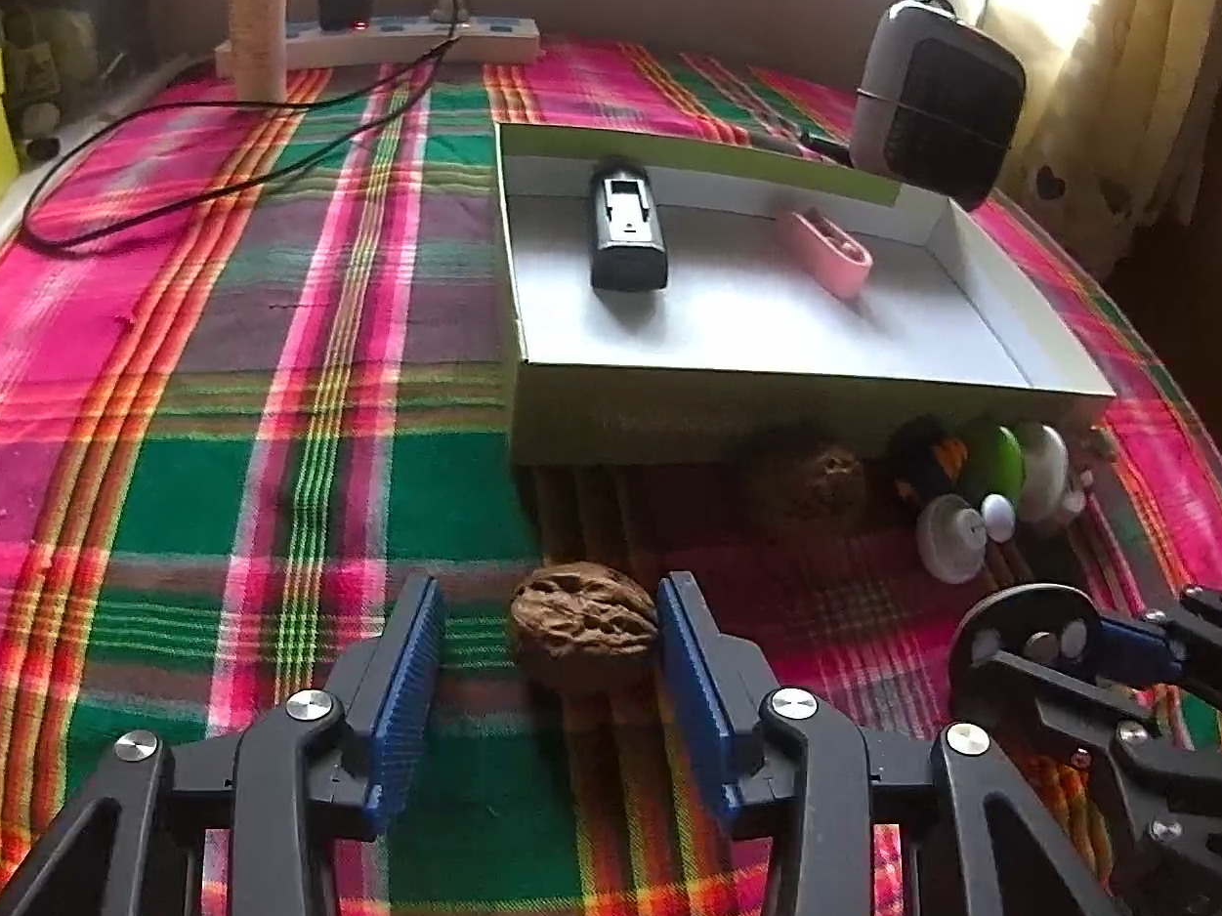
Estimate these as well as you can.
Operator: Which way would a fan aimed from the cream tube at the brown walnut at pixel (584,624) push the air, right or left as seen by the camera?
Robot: Right
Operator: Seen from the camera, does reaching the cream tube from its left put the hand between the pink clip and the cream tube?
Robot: No
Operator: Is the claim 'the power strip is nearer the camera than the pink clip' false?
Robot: Yes
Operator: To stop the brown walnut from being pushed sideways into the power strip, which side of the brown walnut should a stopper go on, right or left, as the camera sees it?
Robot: Left
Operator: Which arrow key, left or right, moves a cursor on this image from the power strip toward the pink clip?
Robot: Right
